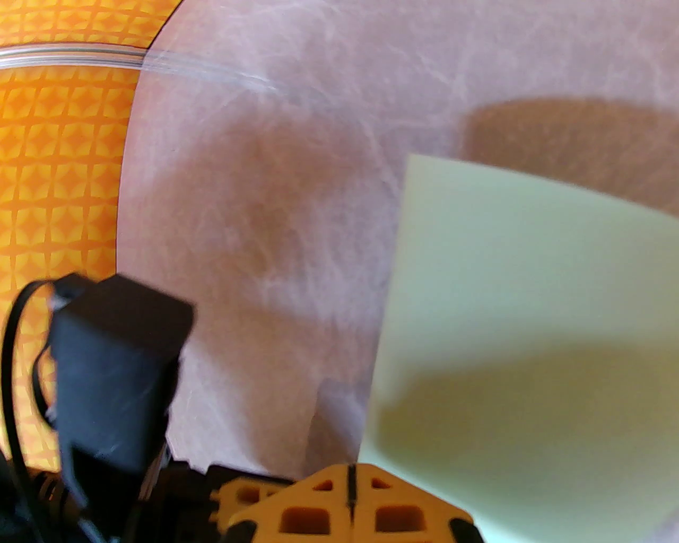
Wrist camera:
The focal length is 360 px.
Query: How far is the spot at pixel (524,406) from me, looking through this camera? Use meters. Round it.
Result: 0.08 meters
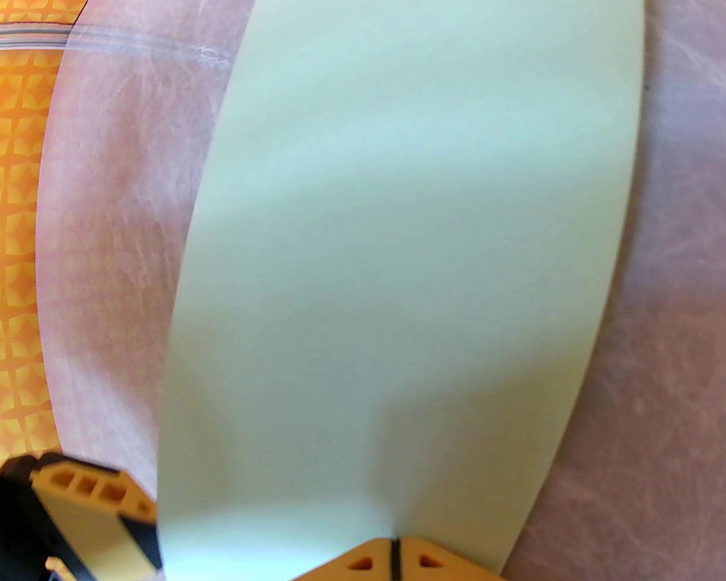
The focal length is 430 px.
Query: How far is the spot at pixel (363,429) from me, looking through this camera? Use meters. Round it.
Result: 0.08 meters
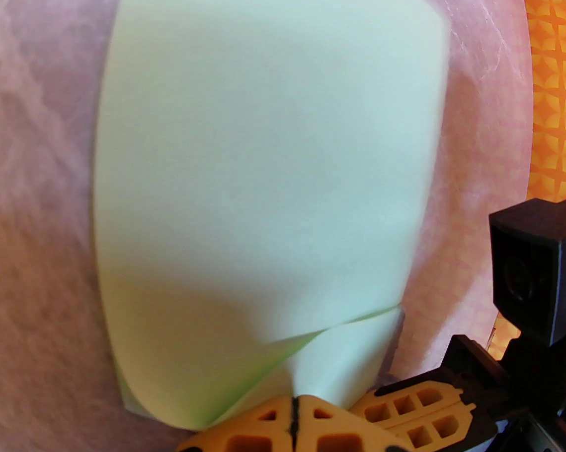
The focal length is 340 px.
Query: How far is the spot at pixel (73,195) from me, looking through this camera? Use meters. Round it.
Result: 0.04 meters
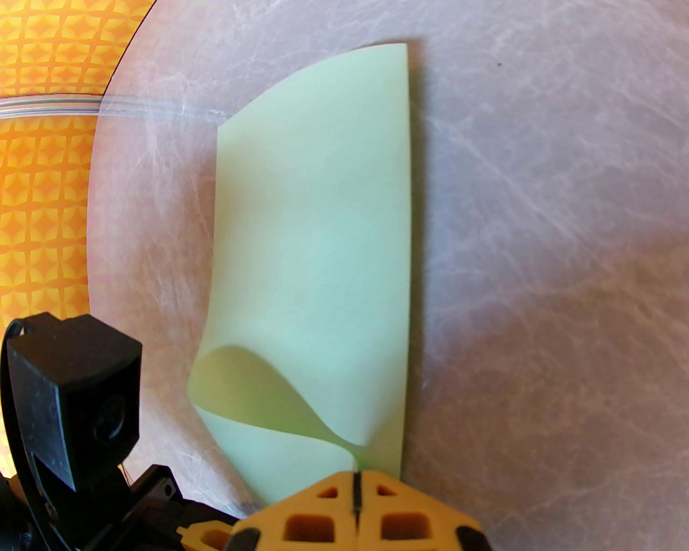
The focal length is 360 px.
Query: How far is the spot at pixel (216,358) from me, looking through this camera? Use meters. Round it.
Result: 0.14 meters
